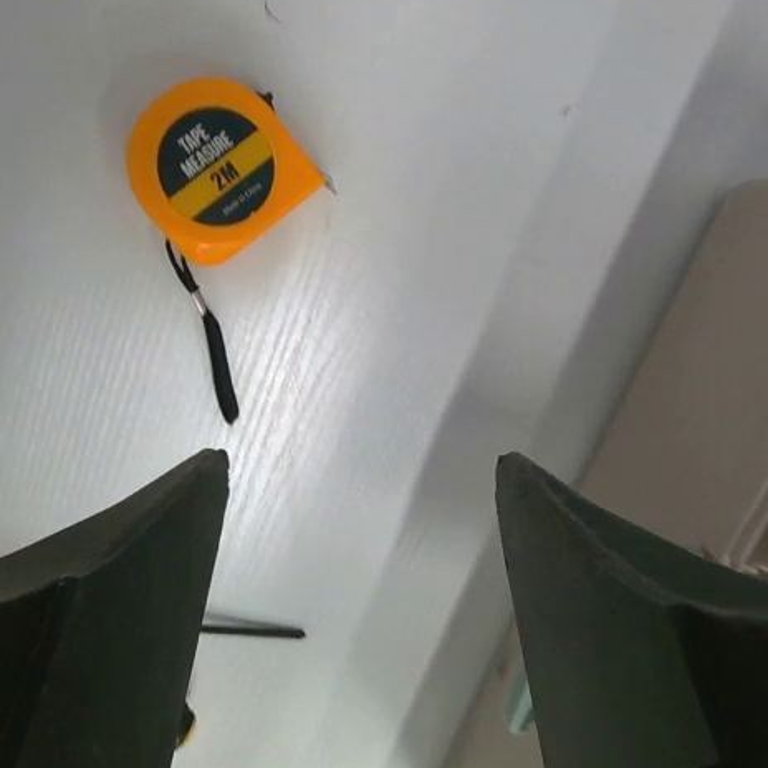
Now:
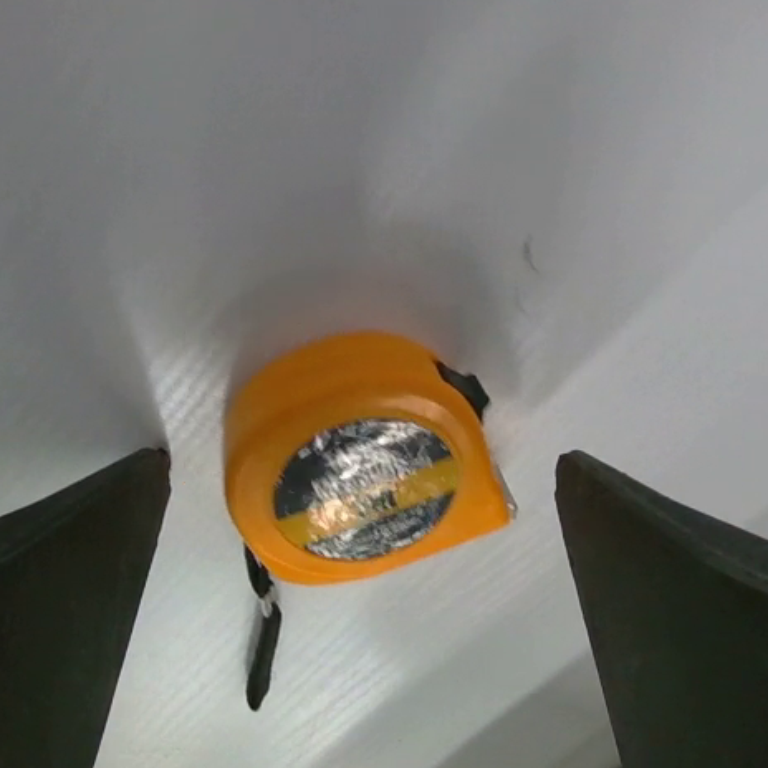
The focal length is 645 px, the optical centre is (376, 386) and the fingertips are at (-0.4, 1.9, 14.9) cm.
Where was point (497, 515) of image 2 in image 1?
[315, 179]
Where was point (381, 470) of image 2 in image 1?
[218, 148]
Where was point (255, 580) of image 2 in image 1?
[183, 278]
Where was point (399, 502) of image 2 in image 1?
[240, 171]
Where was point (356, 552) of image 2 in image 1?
[229, 217]
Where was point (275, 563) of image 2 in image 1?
[183, 244]
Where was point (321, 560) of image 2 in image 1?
[209, 228]
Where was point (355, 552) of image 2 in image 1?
[228, 217]
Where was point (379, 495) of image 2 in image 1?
[225, 167]
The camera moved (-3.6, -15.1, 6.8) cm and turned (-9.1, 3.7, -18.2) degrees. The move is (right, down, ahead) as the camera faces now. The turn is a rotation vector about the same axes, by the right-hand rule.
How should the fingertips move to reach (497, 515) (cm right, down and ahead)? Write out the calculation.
Same point in image 1: (315, 179)
Lens distortion: small
Without the rotation = (315, 179) rotated by (9.1, -3.7, 18.2) degrees = (358, 43)
Shift in y = 43 − 515 = -472 px
Pixels from centre = 43 − 386 = -343 px
Depth = (focal length × move down − pixels from centre × move ahead) / shift = (645 × (-15.1) − (-343) × 6.8) / (-472) = (-9739.5 − (-2332.4)) / (-472) = -7407.1 / (-472) = 15.7 cm
Right of the camera = (x − centre x) × depth / focal length = (497 − 376) × 15.7 / 645 = 2.9 cm
Down from the camera = (y − centre y) × depth / focal length = (515 − 386) × 15.7 / 645 = 3.1 cm
From the fingertips = (right, down, depth) − fingertips = (2.9, 3.1, 15.7) − (-0.4, 1.9, 14.9) = (3.3, 1.2, 0.8) cm
If I closed now, would that point be between the fingertips? maybe
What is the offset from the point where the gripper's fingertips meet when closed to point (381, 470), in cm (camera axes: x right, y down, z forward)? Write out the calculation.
Same point in image 1: (218, 148)
Lens distortion: small
Without the rotation = (218, 148) rotated by (9.1, -3.7, 18.2) degrees = (267, -30)
Shift in y = -30 − 470 = -500 px
Pixels from centre = -30 − 386 = -416 px
Depth = (focal length × move down − pixels from centre × move ahead) / shift = (645 × (-15.1) − (-416) × 6.8) / (-500) = (-9739.5 − (-2828.8)) / (-500) = -6910.7 / (-500) = 13.8 cm
Right of the camera = (x − centre x) × depth / focal length = (381 − 376) × 13.8 / 645 = 0.1 cm
Down from the camera = (y − centre y) × depth / focal length = (470 − 386) × 13.8 / 645 = 1.8 cm
From the fingertips = (right, down, depth) − fingertips = (0.1, 1.8, 13.8) − (-0.4, 1.9, 14.9) = (0.5, -0.1, -1.1) cm
If I closed now, would that point be between the fingertips? yes
